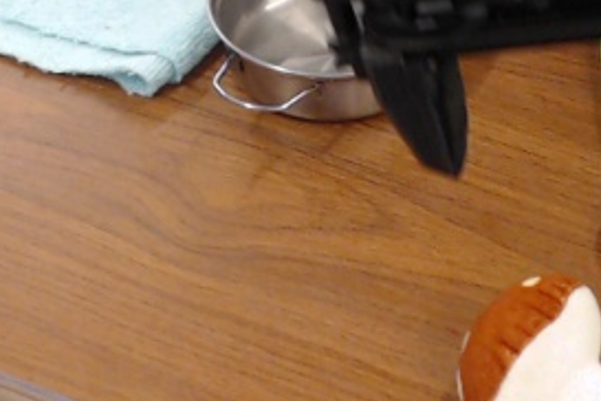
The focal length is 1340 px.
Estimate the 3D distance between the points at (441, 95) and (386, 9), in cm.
2.9
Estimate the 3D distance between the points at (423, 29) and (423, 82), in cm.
1.3
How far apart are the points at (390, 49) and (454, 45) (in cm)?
1.7
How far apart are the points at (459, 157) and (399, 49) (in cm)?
4.7
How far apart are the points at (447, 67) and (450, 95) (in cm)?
0.7
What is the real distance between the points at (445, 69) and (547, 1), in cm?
3.7
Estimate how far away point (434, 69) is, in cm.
32.2
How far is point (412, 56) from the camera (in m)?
0.316
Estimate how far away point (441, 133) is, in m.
0.336
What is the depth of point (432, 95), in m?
0.324
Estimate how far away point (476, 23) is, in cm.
31.8
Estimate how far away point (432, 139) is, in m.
0.339
